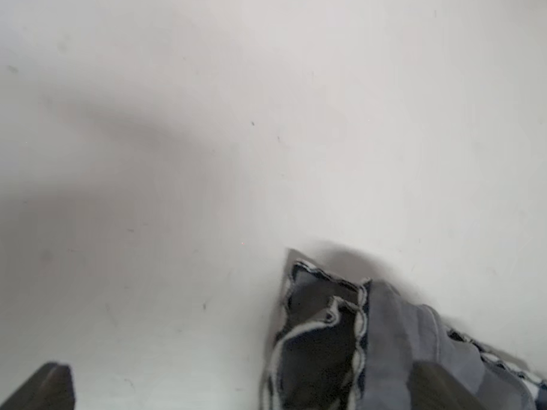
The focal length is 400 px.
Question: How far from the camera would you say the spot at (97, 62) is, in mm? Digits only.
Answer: 167

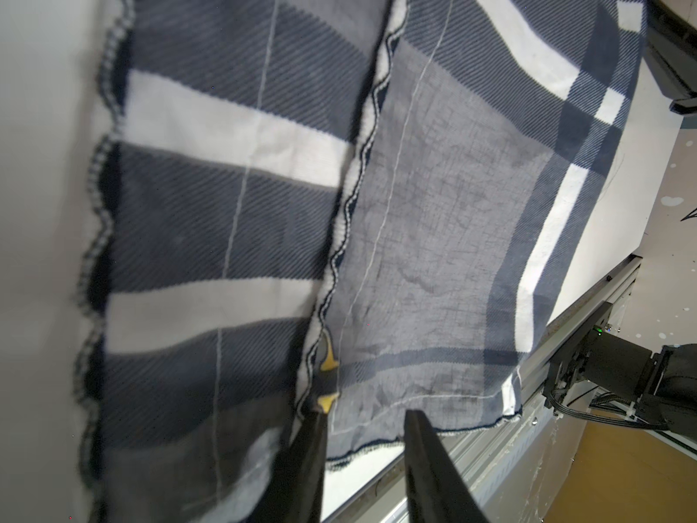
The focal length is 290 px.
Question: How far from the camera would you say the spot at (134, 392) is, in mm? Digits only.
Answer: 73

